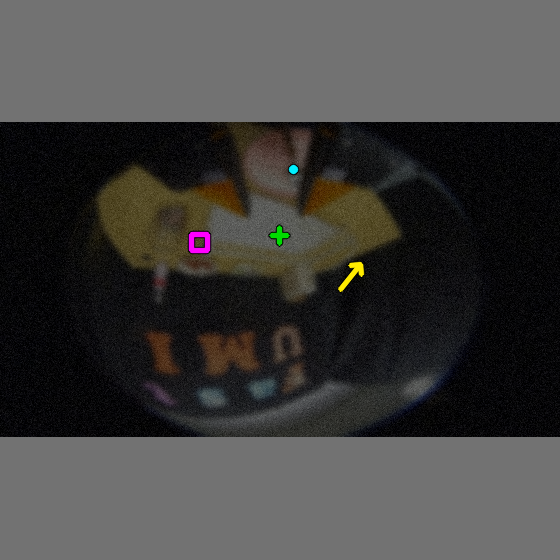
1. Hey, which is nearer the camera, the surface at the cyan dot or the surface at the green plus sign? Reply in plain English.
The surface at the cyan dot, by the look of it.
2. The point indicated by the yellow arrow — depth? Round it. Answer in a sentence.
Its depth is about 102 cm.
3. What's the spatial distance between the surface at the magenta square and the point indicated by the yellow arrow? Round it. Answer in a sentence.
The distance is about 112 cm.
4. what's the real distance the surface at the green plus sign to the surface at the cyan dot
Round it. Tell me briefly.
Close to 26 cm.
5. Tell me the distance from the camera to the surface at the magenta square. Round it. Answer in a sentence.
It's about 43 cm away.
